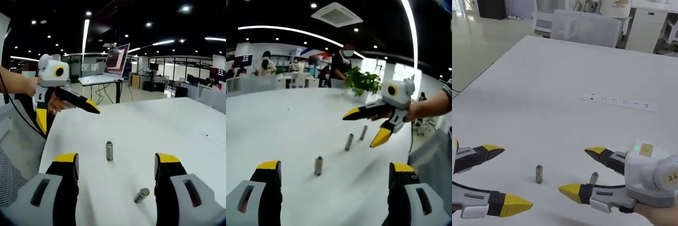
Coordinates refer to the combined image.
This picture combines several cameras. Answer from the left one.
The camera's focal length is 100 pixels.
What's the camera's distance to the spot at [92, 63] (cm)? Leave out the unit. 501.6
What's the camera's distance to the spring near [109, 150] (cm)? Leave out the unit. 22.0
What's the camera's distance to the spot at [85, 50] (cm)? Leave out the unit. 475.7
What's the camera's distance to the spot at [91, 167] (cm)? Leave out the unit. 20.8
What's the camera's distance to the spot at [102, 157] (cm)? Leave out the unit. 24.3
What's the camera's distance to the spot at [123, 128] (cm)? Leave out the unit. 37.5
